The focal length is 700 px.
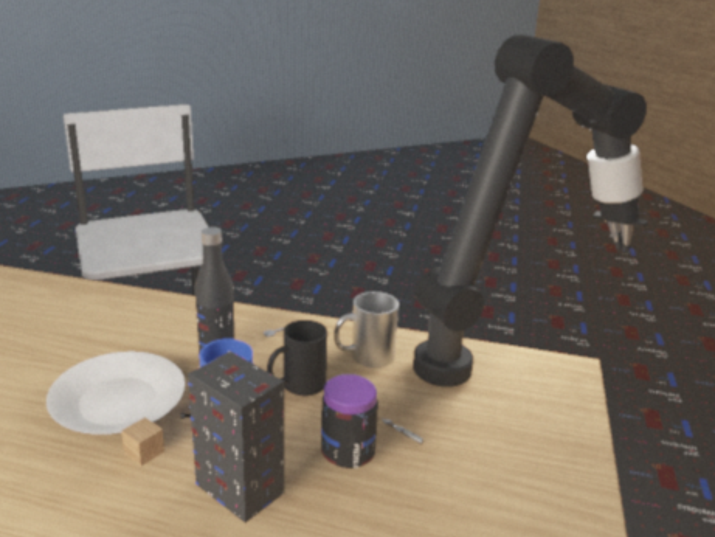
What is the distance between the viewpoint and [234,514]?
856 millimetres

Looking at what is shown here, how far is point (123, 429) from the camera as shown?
37.56 inches

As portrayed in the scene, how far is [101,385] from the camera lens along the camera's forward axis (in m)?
1.062

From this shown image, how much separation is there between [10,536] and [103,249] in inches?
59.84

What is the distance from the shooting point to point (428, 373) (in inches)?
43.65

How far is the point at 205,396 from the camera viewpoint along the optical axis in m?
0.812

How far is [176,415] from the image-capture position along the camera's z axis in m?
1.017

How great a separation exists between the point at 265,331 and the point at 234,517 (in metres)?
0.417

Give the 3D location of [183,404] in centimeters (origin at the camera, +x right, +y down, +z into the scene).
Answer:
(-25.9, 20.3, 104.0)

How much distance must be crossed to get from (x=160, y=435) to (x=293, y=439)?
7.20 inches

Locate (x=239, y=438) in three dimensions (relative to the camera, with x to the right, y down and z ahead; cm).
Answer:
(-13.3, 19.1, 79.4)

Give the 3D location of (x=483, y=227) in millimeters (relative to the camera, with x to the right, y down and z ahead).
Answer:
(178, -59, 1031)

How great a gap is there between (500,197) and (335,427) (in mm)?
395

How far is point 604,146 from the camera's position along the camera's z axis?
112.1 centimetres

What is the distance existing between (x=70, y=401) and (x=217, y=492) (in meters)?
0.304

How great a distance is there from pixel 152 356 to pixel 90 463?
22.4cm

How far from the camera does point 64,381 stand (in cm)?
104.1

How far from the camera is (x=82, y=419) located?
0.986 meters
